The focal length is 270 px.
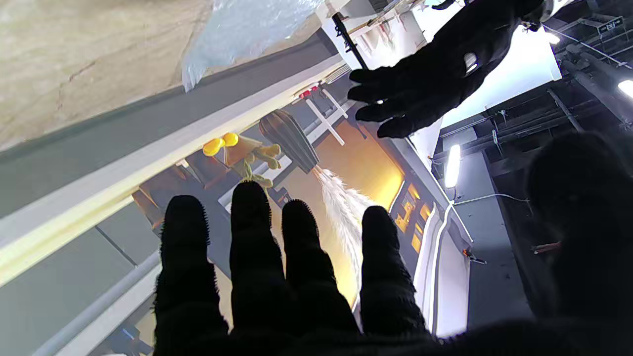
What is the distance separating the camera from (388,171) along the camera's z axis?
40.03 inches

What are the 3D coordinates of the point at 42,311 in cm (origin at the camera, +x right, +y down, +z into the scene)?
(-34.2, 16.8, 33.2)

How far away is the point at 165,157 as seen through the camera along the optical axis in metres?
0.504

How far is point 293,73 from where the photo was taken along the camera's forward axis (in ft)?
2.814

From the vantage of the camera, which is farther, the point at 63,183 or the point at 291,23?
the point at 291,23

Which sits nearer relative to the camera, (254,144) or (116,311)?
(116,311)

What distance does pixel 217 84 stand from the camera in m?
0.648

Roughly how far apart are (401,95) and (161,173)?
426mm

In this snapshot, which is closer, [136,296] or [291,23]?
[136,296]

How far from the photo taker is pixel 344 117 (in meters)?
0.958

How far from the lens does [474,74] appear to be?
280 mm

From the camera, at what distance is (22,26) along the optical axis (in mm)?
217

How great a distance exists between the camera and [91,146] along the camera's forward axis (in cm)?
43.4

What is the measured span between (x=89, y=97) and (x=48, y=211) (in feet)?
0.558

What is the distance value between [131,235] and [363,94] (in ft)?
1.333

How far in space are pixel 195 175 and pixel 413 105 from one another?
41.8 cm

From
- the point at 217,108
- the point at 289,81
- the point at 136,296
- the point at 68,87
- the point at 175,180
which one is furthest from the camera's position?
the point at 289,81

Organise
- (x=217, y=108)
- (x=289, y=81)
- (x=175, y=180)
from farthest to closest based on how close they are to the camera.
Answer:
(x=289, y=81) > (x=217, y=108) > (x=175, y=180)

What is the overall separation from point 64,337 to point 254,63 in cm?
69.2

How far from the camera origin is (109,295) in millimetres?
378

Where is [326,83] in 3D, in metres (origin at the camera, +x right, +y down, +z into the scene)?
(0.040, -0.336, 0.961)

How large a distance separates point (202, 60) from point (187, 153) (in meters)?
0.184

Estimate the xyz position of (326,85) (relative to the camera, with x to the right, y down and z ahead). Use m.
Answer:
(0.042, -0.326, 0.957)
